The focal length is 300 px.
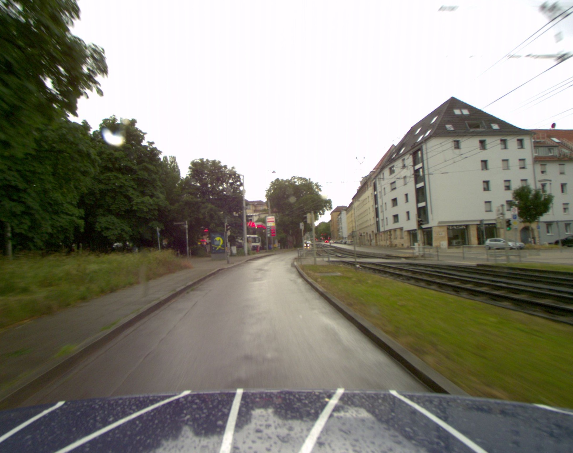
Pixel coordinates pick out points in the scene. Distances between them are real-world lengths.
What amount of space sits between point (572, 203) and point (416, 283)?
54694 mm

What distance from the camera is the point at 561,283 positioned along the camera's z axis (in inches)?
500

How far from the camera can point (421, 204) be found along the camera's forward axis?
5159 cm

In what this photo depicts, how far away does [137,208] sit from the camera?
3208 cm

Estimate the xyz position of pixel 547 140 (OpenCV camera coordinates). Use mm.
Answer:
(42503, -14083, 58125)

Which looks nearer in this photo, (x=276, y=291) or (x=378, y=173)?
(x=276, y=291)

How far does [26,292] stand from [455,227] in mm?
51094

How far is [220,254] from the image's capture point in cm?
2701

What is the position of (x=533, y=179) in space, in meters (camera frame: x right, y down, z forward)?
(35.70, -6.85, 51.01)

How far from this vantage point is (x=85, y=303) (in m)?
6.99

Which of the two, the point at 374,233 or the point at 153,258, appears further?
the point at 374,233

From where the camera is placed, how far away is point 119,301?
24.5ft

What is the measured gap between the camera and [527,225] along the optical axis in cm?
4170

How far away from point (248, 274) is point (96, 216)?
24.4 meters

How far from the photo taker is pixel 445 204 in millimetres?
47100

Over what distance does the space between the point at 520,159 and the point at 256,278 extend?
52.2m

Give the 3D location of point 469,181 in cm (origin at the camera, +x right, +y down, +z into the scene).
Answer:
(2574, -631, 4839)

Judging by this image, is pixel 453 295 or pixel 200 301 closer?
pixel 200 301

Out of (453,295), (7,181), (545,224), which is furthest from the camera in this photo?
(545,224)

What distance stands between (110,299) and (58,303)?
6.03ft

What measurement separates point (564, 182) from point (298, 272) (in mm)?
55440

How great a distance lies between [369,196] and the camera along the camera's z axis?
82.6 meters

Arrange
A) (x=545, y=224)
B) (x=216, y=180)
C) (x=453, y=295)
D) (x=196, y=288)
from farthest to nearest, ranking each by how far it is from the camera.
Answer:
1. (x=545, y=224)
2. (x=216, y=180)
3. (x=196, y=288)
4. (x=453, y=295)
